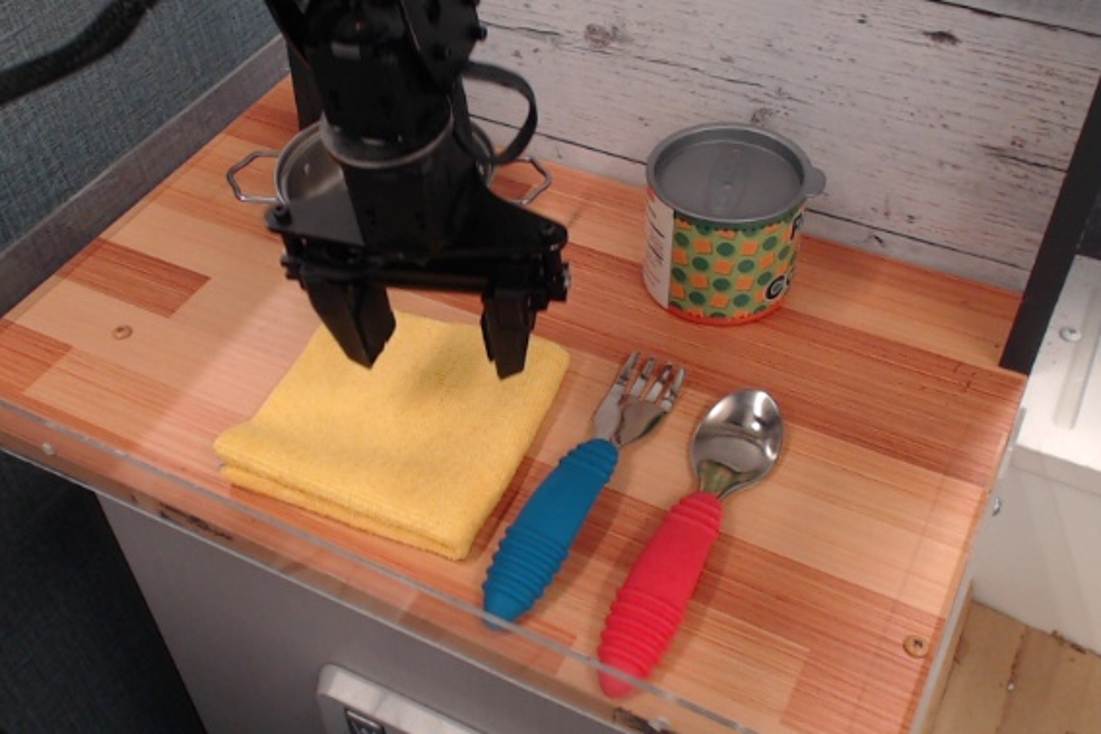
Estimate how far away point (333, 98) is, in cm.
33.9
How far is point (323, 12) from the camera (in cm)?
33.5
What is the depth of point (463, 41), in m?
0.347
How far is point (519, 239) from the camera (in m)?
0.383
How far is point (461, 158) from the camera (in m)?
0.390
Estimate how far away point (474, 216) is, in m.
0.391
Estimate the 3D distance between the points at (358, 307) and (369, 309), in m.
0.013
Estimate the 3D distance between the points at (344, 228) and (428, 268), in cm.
3.1
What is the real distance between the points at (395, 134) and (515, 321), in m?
0.083
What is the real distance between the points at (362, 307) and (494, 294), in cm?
5.9
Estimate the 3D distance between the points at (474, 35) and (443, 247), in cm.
6.8
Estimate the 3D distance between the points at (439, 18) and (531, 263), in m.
0.094
